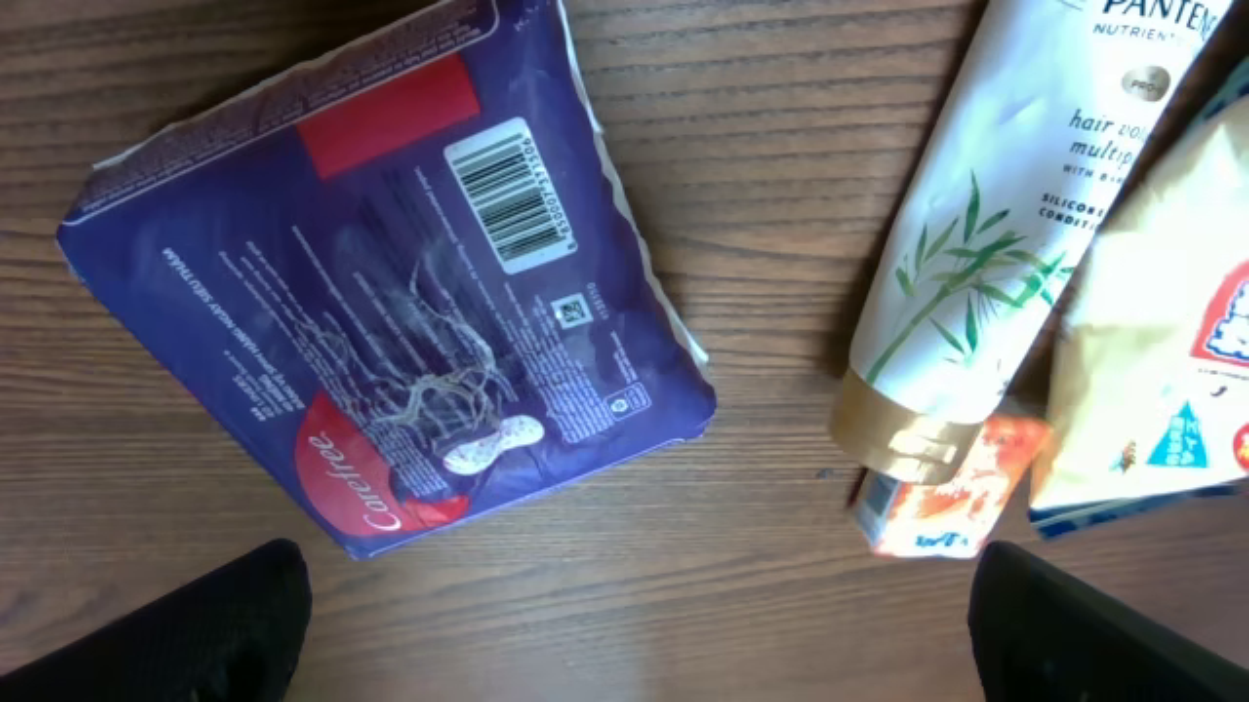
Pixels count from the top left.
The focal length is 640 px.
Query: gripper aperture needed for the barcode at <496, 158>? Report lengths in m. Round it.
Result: 0.02 meters
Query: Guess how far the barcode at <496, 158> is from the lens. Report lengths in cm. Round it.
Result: 14 centimeters
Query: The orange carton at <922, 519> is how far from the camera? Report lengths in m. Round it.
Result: 0.26 meters
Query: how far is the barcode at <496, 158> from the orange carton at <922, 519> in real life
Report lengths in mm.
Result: 227 millimeters
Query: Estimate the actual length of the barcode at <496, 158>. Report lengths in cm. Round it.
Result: 3 centimeters
